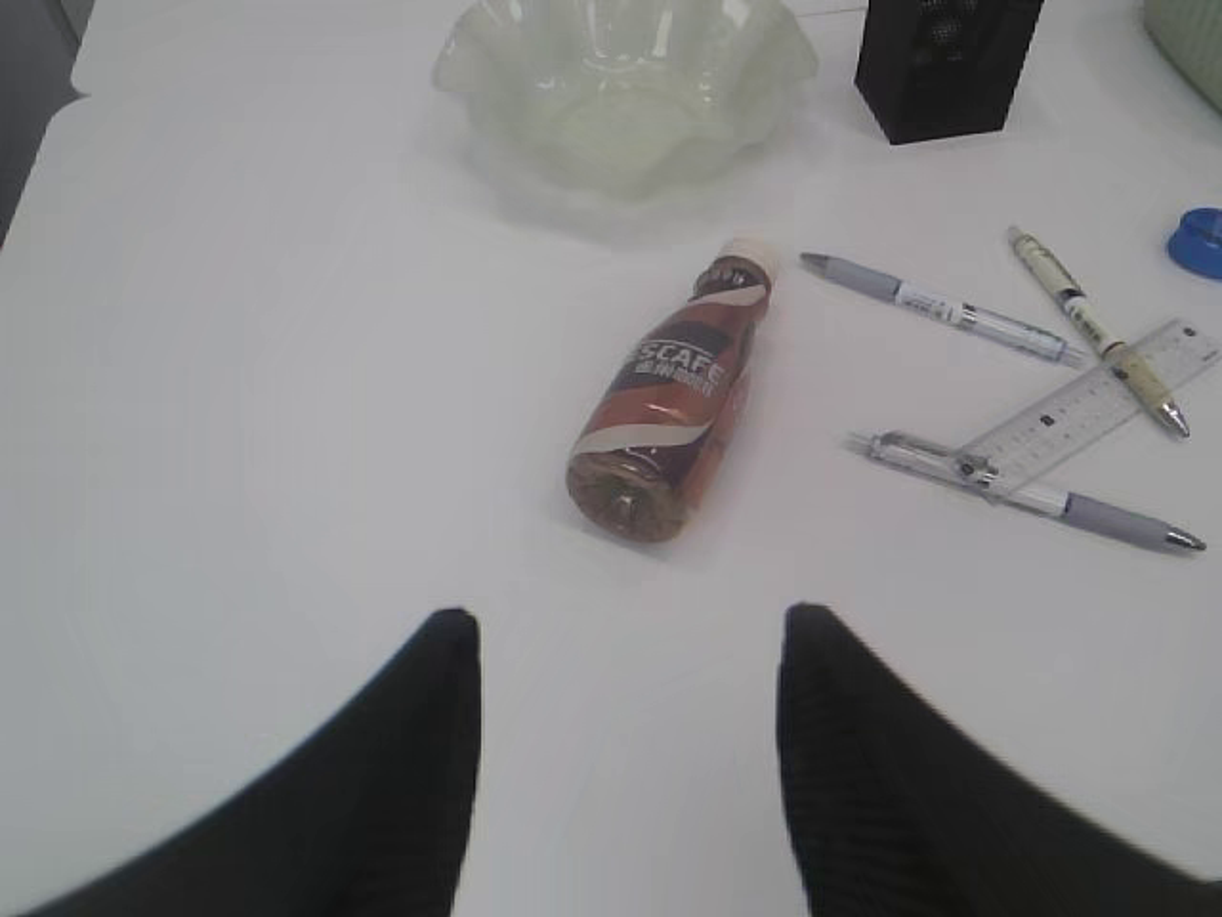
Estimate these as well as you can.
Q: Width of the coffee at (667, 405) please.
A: 0.056 m
